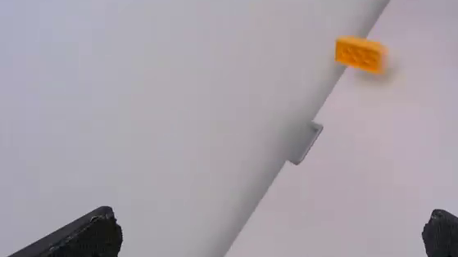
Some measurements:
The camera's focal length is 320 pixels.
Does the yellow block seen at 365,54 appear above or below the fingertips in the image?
above
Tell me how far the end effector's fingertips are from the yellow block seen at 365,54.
372 mm
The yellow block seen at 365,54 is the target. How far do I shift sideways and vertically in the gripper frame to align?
127 mm to the right; 48 mm down
